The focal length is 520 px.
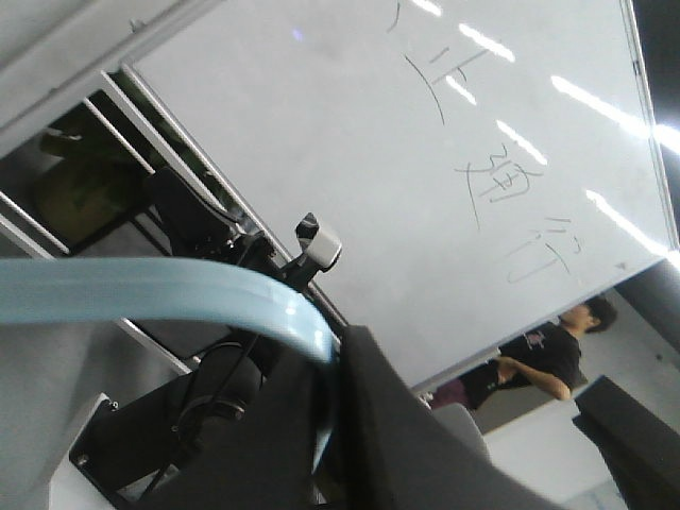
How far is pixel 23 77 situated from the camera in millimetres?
1085

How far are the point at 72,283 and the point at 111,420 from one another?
0.466 meters

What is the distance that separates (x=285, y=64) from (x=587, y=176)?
0.744m

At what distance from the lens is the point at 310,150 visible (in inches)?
43.11

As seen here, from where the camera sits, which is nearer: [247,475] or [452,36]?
[247,475]

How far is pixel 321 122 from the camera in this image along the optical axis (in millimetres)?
1067

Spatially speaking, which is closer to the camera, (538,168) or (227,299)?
(227,299)

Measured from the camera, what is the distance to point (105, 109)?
1.016 m

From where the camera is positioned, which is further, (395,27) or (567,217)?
(567,217)

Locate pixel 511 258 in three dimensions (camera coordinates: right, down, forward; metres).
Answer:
(0.467, 0.072, 1.315)

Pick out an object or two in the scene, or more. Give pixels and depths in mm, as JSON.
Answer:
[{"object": "handle", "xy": [160, 292], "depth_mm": 82}]

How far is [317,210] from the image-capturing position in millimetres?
1173

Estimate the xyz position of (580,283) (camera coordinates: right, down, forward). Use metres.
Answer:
(0.673, 0.140, 1.385)

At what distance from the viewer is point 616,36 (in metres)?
1.057

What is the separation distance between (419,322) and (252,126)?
0.689 m

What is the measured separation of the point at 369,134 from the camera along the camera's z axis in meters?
1.093

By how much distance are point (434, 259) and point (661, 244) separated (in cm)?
60.5

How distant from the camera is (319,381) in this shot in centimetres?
9.9
